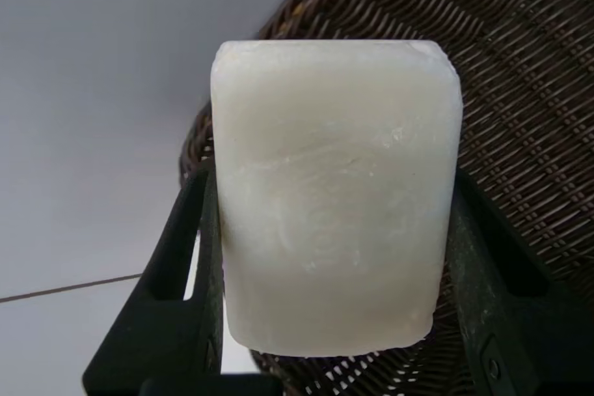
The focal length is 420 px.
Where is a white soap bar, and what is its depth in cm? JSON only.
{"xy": [339, 110], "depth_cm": 10.0}
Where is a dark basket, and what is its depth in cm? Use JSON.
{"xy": [574, 28], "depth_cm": 20.1}
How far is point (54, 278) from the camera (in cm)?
35.9
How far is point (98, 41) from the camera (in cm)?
18.9
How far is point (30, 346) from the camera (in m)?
0.34
